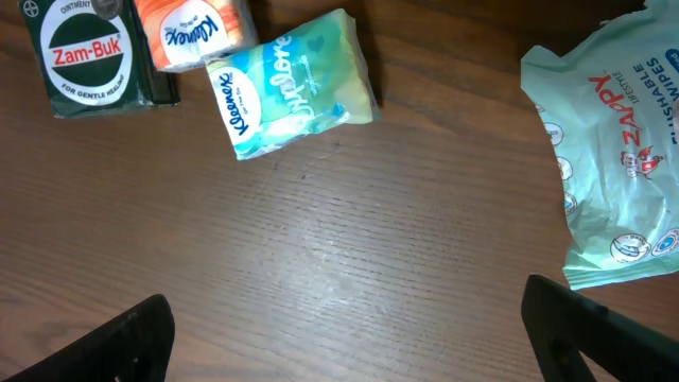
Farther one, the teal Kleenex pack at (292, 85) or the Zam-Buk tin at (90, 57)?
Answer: Given the teal Kleenex pack at (292, 85) and the Zam-Buk tin at (90, 57), the farther one from the lens is the Zam-Buk tin.
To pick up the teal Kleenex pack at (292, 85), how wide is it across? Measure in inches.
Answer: The teal Kleenex pack at (292, 85) is approximately 1.7 inches in width.
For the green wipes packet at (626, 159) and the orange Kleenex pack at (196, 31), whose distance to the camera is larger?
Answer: Of the green wipes packet at (626, 159) and the orange Kleenex pack at (196, 31), the one with the larger depth is the orange Kleenex pack.
